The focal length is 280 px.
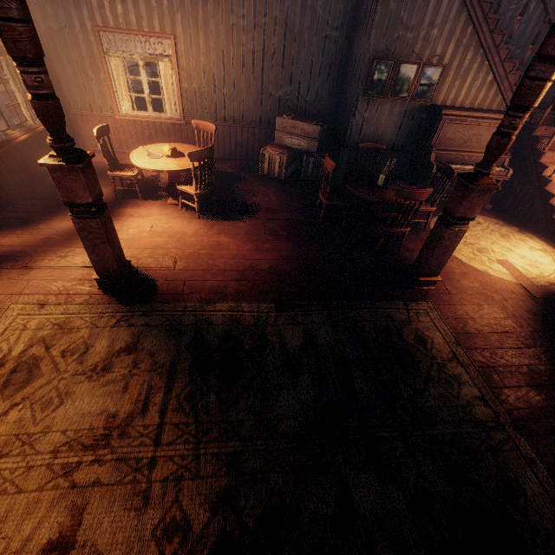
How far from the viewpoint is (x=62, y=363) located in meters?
2.84

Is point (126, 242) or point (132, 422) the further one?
point (126, 242)

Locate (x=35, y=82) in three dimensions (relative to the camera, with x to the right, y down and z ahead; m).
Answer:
(-1.97, -1.58, 2.26)

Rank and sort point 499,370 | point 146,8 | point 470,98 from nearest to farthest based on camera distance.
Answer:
point 499,370, point 146,8, point 470,98

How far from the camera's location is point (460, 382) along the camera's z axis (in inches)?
121

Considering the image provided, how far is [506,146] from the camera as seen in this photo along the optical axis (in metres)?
2.96

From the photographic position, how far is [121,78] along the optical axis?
6.20 metres

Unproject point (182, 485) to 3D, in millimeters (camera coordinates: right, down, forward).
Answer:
(-749, 1637, 2188)

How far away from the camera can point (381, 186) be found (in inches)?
197

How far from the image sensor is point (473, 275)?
15.3ft

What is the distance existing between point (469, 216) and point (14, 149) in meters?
7.48

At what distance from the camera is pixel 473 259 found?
497 centimetres

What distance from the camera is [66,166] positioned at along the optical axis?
2.62m

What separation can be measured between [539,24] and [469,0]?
303 cm

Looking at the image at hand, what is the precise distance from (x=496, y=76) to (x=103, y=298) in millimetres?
8336

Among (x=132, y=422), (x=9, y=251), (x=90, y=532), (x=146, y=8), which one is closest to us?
(x=90, y=532)

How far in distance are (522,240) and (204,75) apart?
7.73 metres

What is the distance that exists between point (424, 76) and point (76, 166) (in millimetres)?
6466

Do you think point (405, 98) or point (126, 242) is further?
point (405, 98)

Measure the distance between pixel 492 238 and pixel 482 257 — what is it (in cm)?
90

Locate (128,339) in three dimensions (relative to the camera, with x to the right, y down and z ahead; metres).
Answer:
(-1.67, 0.69, 3.11)

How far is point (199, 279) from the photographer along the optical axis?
3.98m

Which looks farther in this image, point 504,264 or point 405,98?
point 405,98
